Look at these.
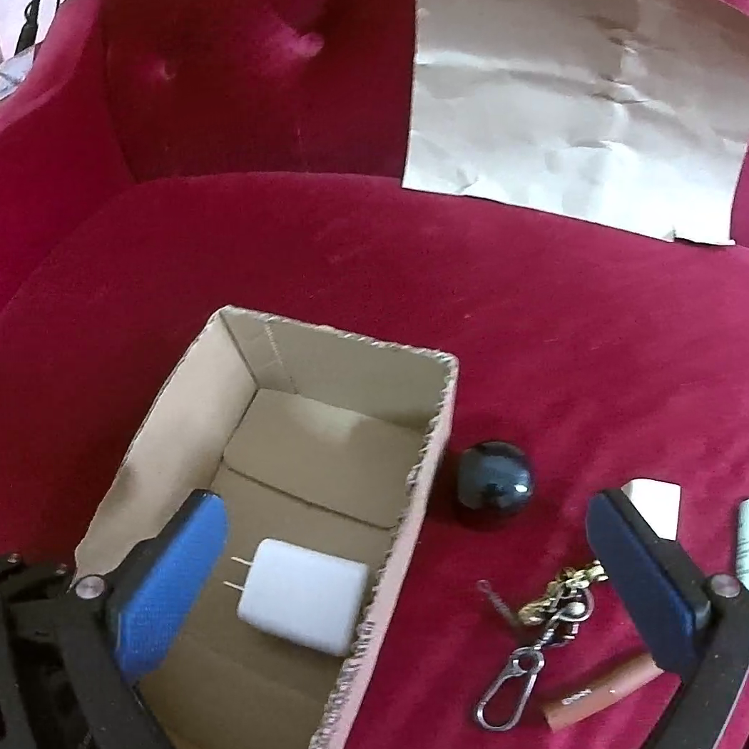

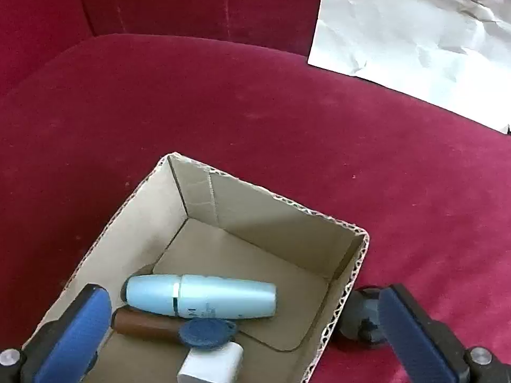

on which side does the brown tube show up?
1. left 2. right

1

